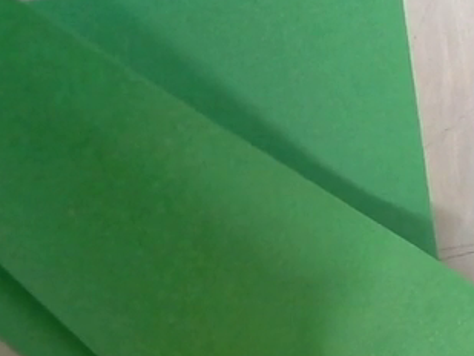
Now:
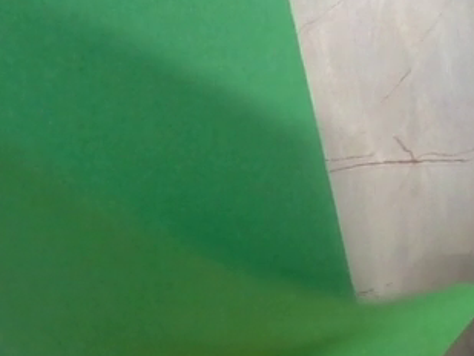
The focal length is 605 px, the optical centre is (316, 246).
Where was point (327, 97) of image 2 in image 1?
[451, 193]
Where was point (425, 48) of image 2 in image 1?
out of view
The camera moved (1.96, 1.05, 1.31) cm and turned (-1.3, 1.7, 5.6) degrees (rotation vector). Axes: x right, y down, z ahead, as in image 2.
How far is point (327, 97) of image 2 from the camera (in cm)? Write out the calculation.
Match in image 1: (451, 193)
Lens distortion: small
Corrected for the turn = (451, 193) rotated by (1.3, -1.7, -5.6) degrees = (426, 168)
Disparity in x = 426 - 327 = 99 px
Pixels from centre = 426 - 316 = 110 px
Depth = (focal length * move right - pixels from centre * move ahead) / disparity = (605 * 1.96 - 110 * 1.31) / 99 = (1185.8 - 144.1) / 99 = 1041.7 / 99 = 10.5 cm
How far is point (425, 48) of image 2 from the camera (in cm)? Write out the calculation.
Match in image 1: out of view, so can't triangulate
Depth ~ 12.0 cm
